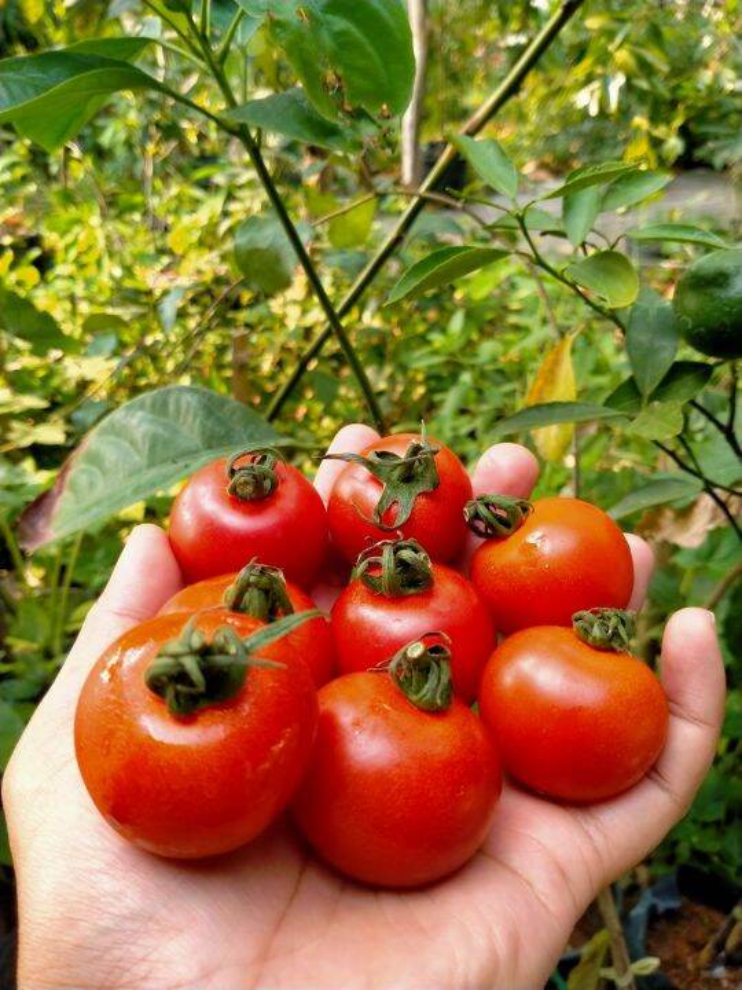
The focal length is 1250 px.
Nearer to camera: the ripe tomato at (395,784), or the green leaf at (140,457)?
The ripe tomato.
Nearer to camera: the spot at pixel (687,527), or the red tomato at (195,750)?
The red tomato at (195,750).
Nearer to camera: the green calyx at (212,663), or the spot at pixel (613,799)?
The green calyx at (212,663).
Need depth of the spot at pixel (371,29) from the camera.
302 millimeters.
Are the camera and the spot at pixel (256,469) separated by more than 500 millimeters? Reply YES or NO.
NO.
